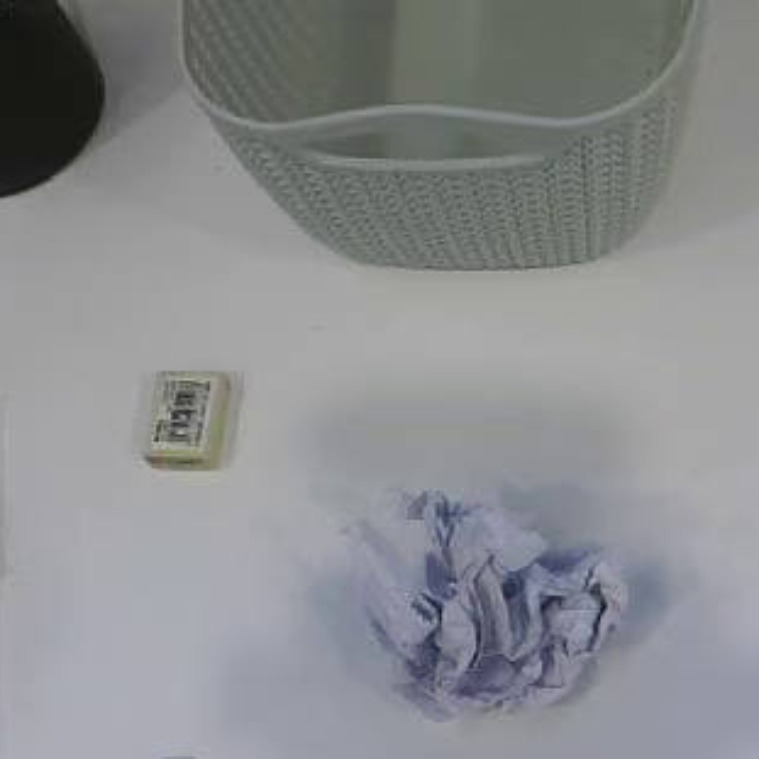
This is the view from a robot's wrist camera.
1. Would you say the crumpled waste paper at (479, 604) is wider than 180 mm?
no
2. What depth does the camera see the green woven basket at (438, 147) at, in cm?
It's 33.2 cm away.
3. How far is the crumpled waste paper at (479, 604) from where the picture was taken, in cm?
Maybe 32.6 cm.
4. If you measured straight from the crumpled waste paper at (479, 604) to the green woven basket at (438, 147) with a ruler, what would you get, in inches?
They're about 5.0 in apart.
